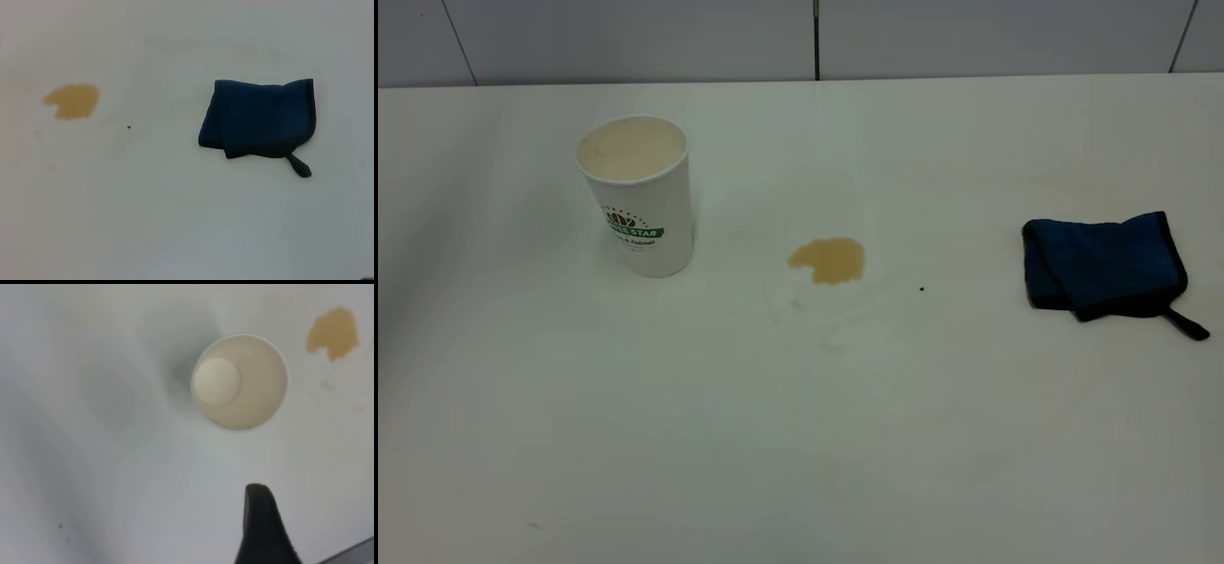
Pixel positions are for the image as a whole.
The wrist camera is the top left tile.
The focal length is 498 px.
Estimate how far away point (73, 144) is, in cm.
59.9
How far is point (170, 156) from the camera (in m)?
0.580
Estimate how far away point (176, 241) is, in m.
0.519
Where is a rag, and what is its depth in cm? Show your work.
Pixel: (258, 117)
Endpoints: (204, 118), (315, 129)
Size in the image = sqrt((315 - 204)^2 + (129 - 118)^2) = 112 px
True size ≈ 13.0 cm
Depth = focal length * true size / size in the image = 498 * 13.0 / 112 = 57.8 cm
